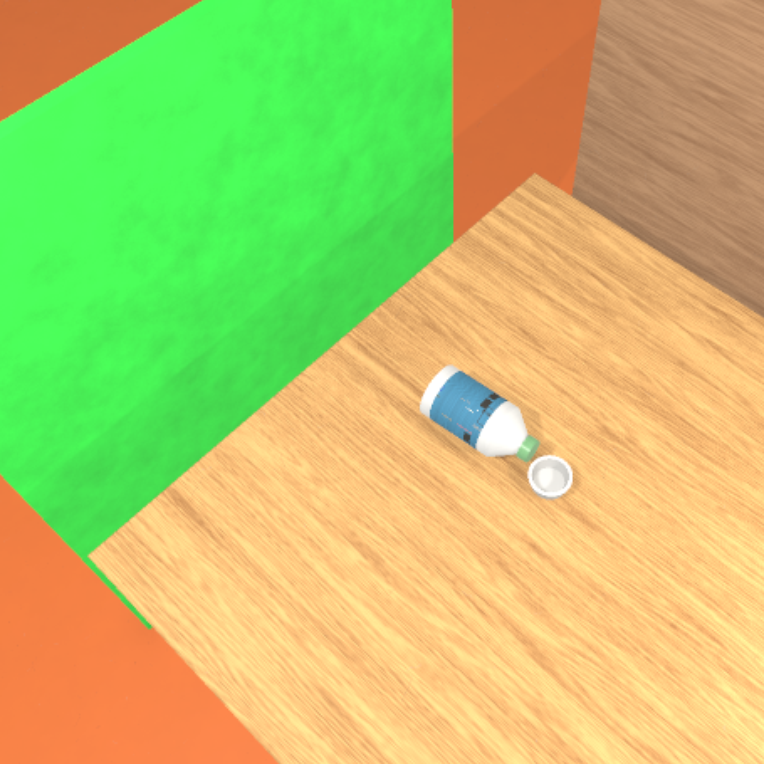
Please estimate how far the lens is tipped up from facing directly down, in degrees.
31°

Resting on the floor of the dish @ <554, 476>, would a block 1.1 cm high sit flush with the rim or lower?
yes

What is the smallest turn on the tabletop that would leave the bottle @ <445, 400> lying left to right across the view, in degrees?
40°

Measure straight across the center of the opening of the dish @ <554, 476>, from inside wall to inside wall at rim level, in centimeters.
4.4 cm

